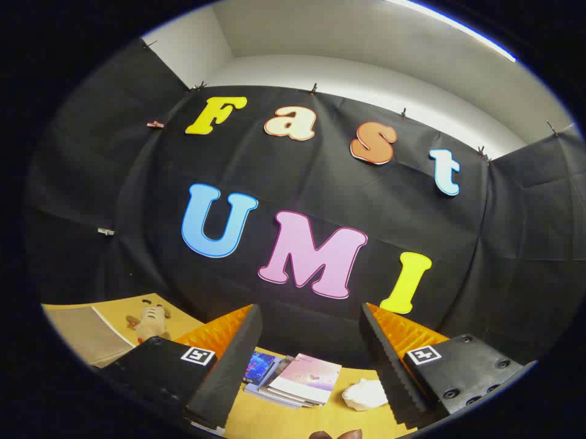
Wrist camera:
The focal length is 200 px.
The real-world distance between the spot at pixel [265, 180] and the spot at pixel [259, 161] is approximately 110 millimetres.
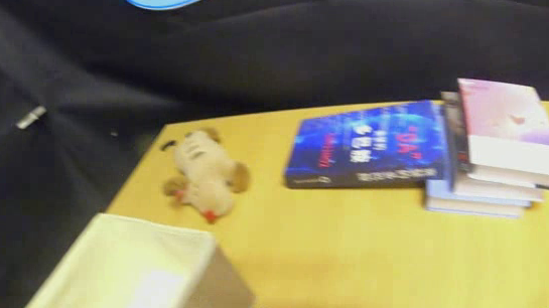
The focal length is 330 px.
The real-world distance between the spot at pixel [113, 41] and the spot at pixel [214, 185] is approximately 572 millimetres.
